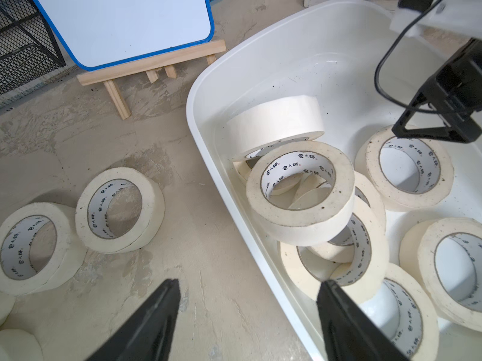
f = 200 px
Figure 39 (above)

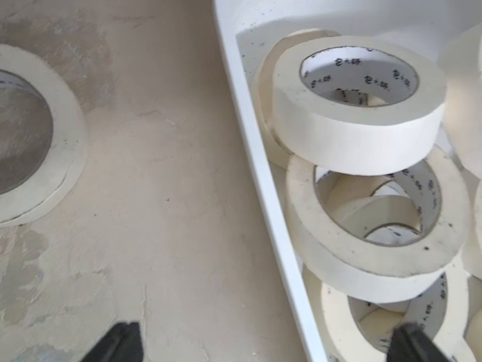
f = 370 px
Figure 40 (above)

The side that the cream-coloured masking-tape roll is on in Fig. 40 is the right.
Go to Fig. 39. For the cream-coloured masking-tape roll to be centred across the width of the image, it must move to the right.
